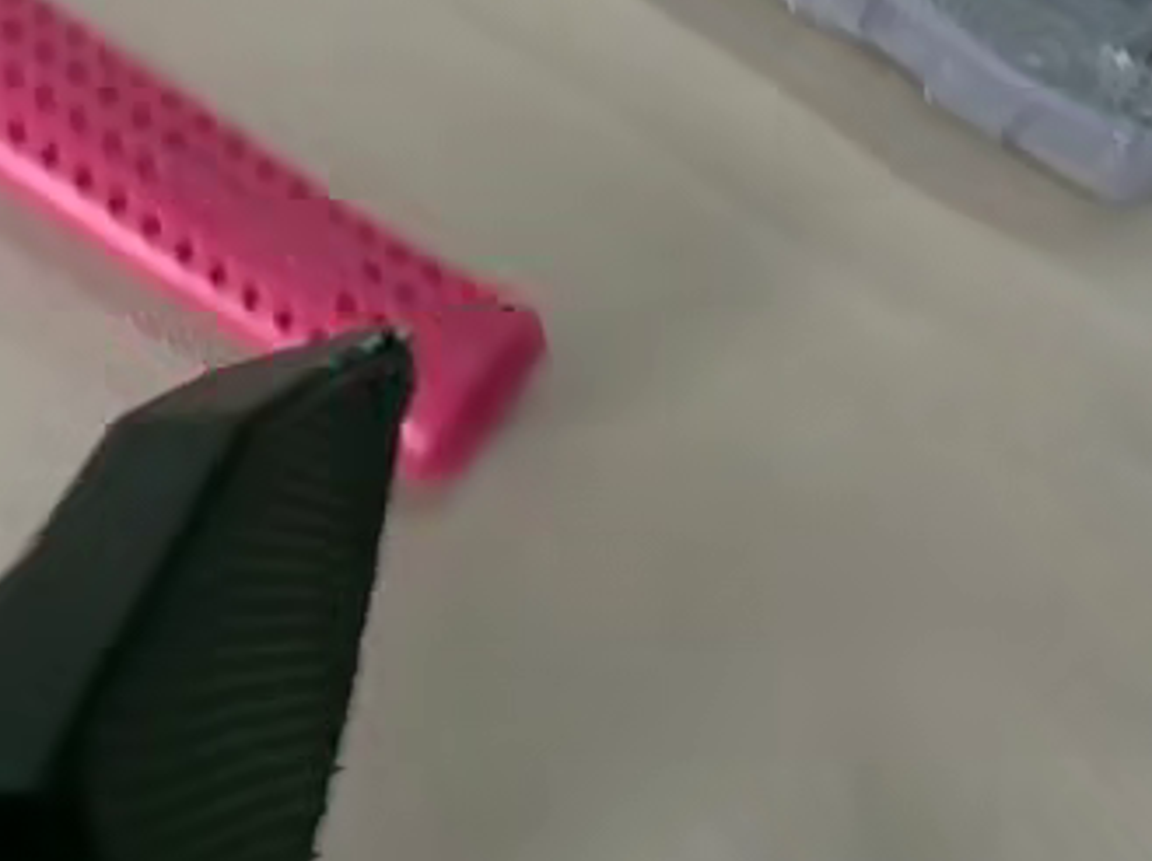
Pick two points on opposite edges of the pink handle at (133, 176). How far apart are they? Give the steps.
Actual span ~ 1.9 cm
Endpoints: (94, 239), (186, 94)
Apparent span = sqrt((186 - 94)**2 + (239 - 94)**2) = 172 px
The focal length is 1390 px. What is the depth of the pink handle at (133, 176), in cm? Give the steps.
Distance = focal length * actual span / apparent span = 1390 * 1.9 / 172 = 15.4 cm
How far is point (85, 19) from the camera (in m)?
0.174
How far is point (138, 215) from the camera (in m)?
0.156
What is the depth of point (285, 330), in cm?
15.4
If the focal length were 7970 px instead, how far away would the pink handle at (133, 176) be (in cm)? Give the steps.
Distance = focal length * actual span / apparent span = 7970 * 1.9 / 172 = 88.0 cm
